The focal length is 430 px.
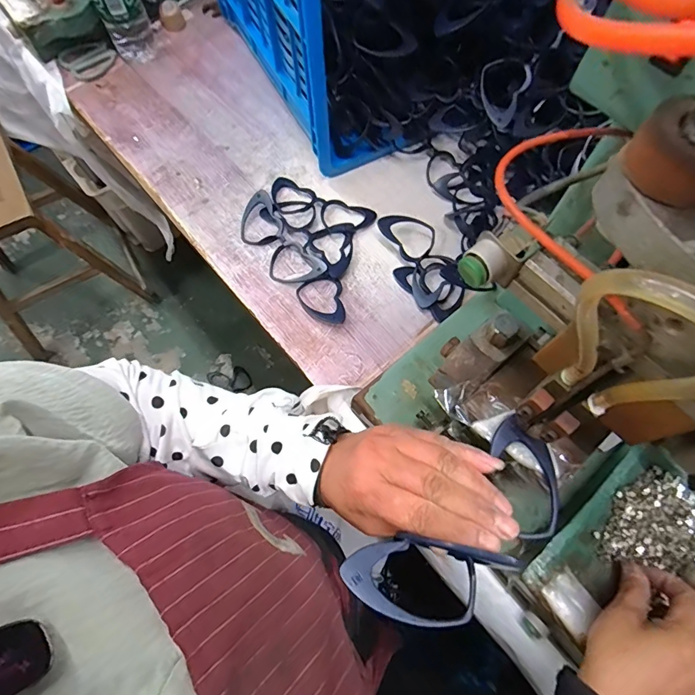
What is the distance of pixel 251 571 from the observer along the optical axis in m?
0.25

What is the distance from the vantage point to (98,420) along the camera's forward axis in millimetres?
284

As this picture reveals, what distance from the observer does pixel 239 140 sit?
24.62 inches

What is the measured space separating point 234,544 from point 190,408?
0.12 m

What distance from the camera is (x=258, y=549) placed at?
267mm

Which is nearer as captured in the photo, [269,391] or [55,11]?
[269,391]

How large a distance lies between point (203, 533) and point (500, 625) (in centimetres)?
31.9

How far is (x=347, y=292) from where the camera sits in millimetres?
532

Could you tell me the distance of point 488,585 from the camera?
0.41 metres

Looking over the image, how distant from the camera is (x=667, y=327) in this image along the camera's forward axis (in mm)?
170

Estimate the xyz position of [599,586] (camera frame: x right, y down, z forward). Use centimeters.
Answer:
(21.3, 20.2, 36.1)

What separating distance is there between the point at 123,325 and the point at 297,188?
37.59 inches

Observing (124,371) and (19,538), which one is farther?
(124,371)

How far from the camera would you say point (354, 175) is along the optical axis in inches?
24.17

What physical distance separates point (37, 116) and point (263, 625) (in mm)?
1332

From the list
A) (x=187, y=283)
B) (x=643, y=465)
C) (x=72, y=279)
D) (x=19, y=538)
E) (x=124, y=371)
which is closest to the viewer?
(x=19, y=538)

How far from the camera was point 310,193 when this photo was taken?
1.921 feet

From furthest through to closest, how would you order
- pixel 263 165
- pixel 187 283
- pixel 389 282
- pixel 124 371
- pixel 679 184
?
pixel 187 283
pixel 263 165
pixel 389 282
pixel 124 371
pixel 679 184

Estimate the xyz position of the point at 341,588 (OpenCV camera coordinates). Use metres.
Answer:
(-0.006, 0.248, 0.439)

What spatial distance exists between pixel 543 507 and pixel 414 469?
215 mm

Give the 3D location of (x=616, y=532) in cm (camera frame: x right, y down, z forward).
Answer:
(23.3, 16.0, 36.9)

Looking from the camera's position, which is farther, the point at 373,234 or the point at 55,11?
the point at 55,11
